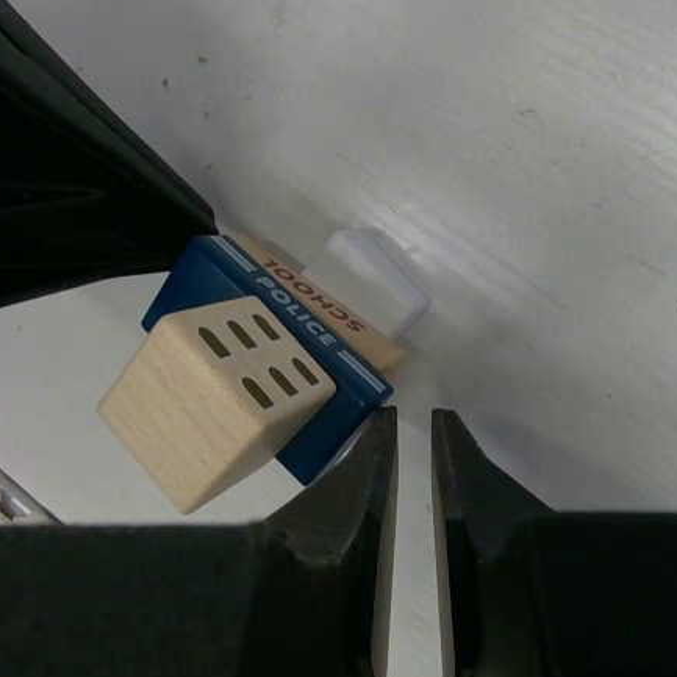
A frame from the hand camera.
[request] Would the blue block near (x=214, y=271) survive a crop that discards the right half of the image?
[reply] yes
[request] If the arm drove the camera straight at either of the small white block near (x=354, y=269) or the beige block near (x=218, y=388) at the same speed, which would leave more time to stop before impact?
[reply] the small white block
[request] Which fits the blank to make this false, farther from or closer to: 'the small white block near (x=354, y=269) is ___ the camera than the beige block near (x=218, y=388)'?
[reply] closer to
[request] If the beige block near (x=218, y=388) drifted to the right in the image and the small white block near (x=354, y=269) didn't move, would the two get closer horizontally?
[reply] yes
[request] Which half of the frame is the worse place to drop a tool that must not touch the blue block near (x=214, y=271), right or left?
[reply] left
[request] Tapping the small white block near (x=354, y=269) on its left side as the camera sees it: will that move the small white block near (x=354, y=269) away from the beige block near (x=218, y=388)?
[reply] yes
